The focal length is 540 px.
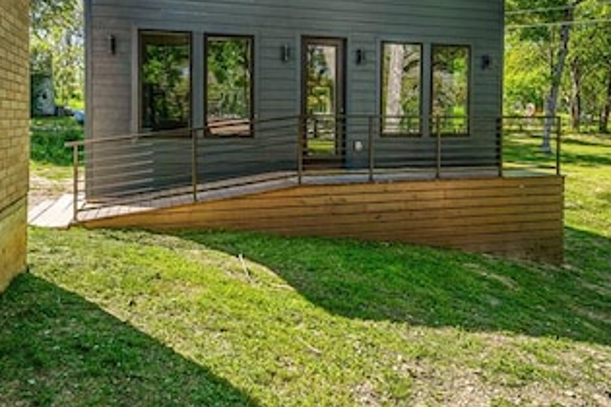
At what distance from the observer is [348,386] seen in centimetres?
368

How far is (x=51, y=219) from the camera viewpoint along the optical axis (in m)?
6.32

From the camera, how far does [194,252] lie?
5.83 m

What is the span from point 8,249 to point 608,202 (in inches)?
559

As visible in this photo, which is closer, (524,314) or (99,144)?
(524,314)

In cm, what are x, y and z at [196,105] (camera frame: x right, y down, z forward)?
(-162, -145, 769)

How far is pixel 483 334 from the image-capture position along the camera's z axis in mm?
5121

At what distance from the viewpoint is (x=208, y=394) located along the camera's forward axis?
3.15 meters

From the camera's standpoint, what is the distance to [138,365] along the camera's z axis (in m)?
3.25

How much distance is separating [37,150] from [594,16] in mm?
21583

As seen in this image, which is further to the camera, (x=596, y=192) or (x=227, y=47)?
(x=596, y=192)

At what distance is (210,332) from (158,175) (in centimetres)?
414

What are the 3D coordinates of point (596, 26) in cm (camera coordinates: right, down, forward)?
(1202, -751, 2290)

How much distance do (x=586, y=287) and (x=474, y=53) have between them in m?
4.10

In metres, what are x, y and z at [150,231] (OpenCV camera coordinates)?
(-1.89, 0.32, 6.47)

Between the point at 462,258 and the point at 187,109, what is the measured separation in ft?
14.3

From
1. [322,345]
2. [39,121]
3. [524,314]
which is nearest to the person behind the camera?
[322,345]

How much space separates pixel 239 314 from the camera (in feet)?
14.2

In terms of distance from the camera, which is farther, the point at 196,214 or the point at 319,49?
the point at 319,49

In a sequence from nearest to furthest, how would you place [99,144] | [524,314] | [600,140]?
[524,314] → [99,144] → [600,140]

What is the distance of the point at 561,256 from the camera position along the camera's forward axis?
29.4ft

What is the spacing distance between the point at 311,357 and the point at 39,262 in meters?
2.50

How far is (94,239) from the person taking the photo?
5612 millimetres
